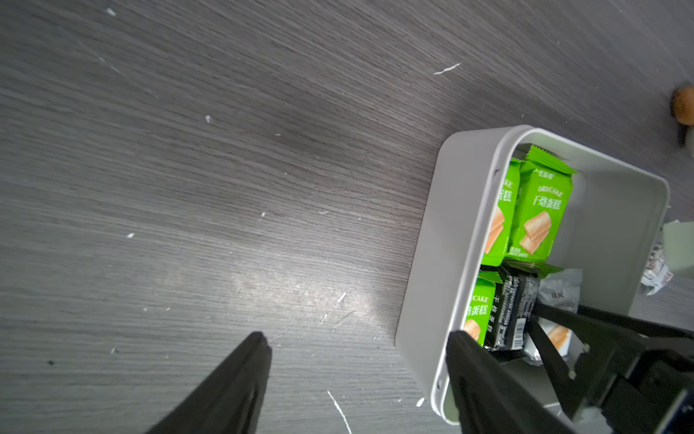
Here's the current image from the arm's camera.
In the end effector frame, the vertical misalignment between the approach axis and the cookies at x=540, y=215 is 2 millimetres up.
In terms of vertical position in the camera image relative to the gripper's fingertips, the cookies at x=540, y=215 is further up.
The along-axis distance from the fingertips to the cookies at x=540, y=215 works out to 101 millimetres.
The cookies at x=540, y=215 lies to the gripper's right.
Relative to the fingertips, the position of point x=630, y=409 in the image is lower.
